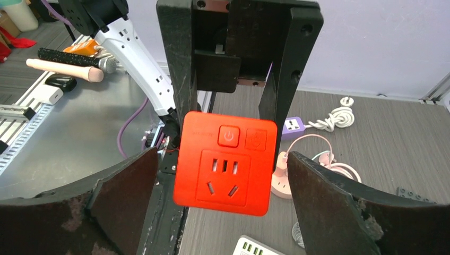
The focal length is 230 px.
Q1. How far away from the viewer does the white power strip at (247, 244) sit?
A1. 43.4 centimetres

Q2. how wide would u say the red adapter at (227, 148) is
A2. 5.8 centimetres

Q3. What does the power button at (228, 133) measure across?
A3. 1.2 centimetres

